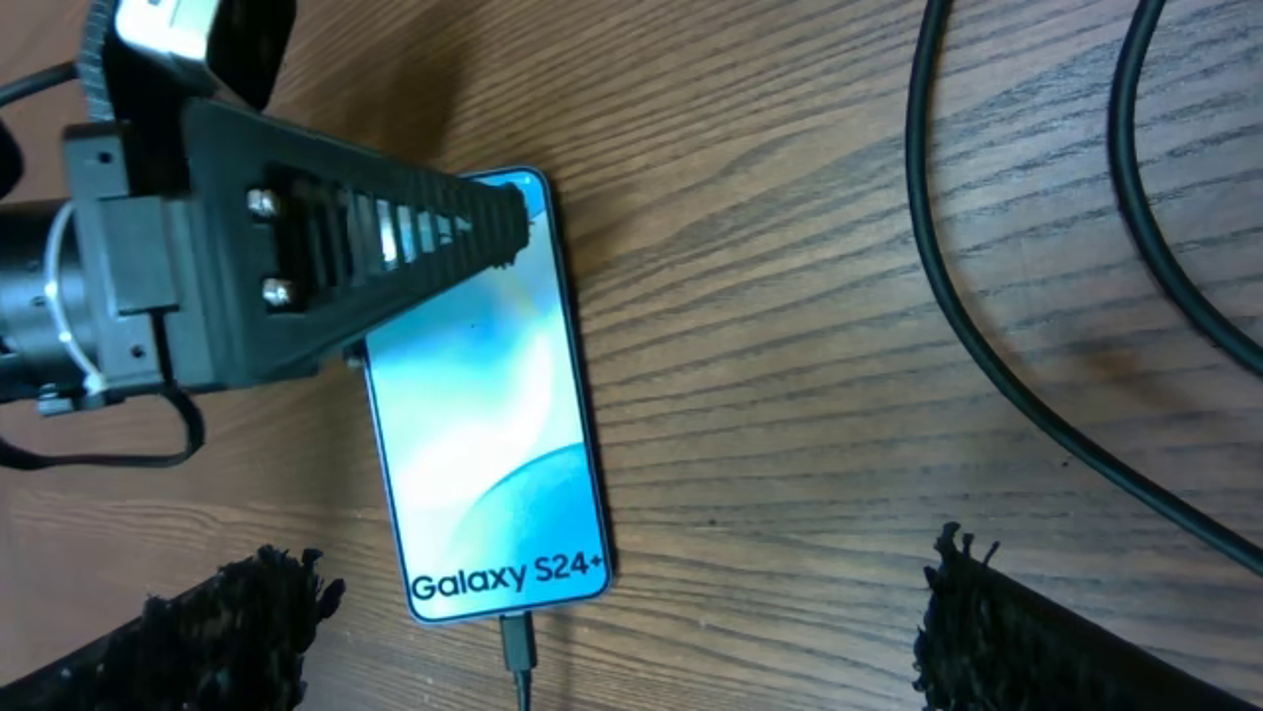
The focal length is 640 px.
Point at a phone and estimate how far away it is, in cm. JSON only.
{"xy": [484, 445], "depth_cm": 23.6}
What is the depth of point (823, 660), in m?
0.20
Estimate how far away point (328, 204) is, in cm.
17.2
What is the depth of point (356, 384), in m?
0.32
